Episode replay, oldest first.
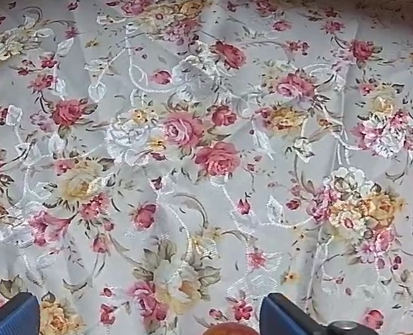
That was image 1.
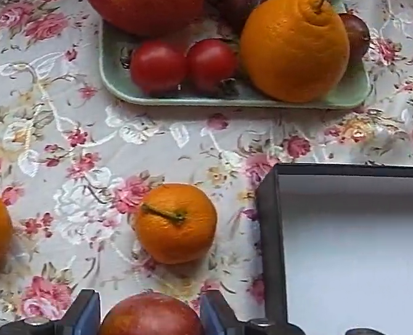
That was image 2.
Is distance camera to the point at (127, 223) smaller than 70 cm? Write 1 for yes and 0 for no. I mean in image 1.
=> 1
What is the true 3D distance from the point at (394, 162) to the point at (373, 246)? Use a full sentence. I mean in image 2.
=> The distance separating the point at (394, 162) and the point at (373, 246) is roughly 6.6 cm.
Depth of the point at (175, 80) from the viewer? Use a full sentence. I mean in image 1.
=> The picture puts the point at (175, 80) at a depth of 32.9 cm.
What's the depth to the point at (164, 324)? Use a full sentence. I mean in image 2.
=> The distance from the camera to the point at (164, 324) is 12.4 cm.
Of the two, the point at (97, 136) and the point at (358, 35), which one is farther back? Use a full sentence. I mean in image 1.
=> From the camera's viewpoint, the farther of the point at (97, 136) and the point at (358, 35) is the point at (358, 35).
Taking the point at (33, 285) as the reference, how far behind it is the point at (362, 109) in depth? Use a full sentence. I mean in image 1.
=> The point at (362, 109) is more remote from the camera than the point at (33, 285) by 7.8 cm.
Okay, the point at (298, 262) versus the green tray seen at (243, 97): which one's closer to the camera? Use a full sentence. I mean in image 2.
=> In the comparison between the point at (298, 262) and the green tray seen at (243, 97), the closer to the camera is the point at (298, 262).
